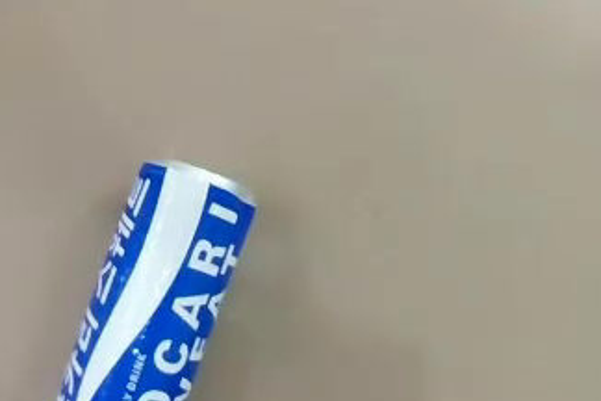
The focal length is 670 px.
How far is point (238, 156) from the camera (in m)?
0.310
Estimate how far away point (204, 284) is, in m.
0.262
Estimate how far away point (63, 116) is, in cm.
28.9
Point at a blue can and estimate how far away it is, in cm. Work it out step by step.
Pixel: (184, 223)
Opposite edges: (89, 306), (204, 347)
Apparent size = sqrt((204 - 89)^2 + (347 - 306)^2) = 122 px
Actual size ≈ 5.0 cm
Depth = focal length * actual size / apparent size = 670 * 5.0 / 122 = 27.5 cm
